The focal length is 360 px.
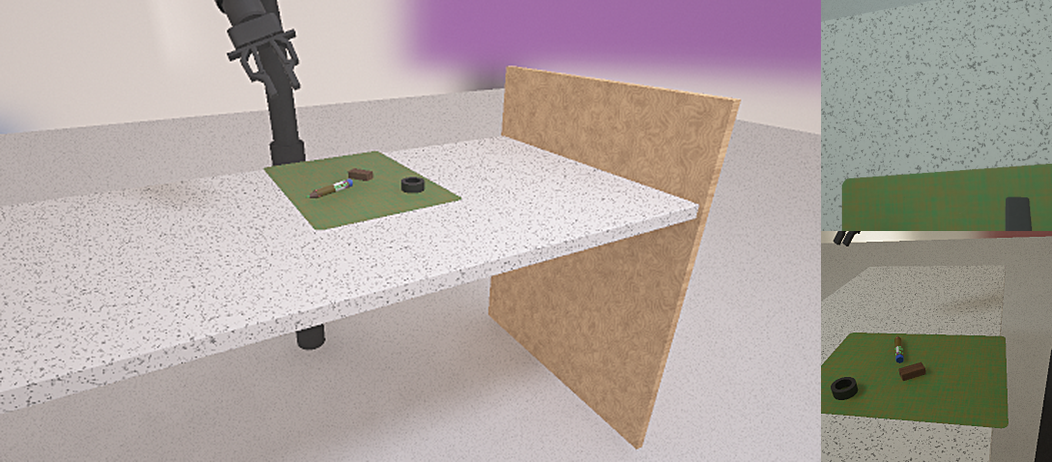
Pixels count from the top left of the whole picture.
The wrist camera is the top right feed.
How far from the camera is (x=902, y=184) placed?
1.519 feet

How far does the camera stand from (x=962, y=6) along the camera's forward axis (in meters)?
0.455

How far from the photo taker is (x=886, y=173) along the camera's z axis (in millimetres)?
476

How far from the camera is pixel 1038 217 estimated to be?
1.248 ft

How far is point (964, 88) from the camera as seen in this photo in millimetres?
440

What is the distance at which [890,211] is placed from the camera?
1.529 feet

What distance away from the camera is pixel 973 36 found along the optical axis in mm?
443
